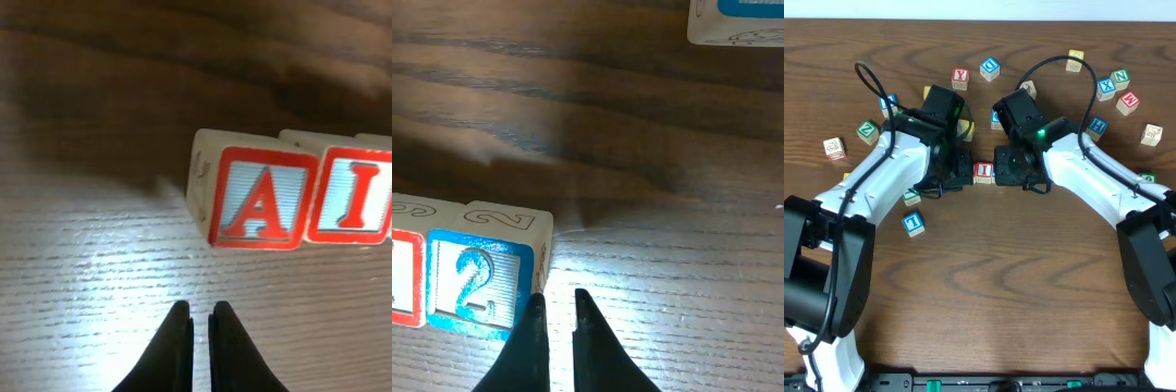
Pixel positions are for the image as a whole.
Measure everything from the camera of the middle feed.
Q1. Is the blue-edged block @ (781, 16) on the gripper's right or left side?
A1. right

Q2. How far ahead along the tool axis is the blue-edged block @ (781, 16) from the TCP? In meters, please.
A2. 0.006m

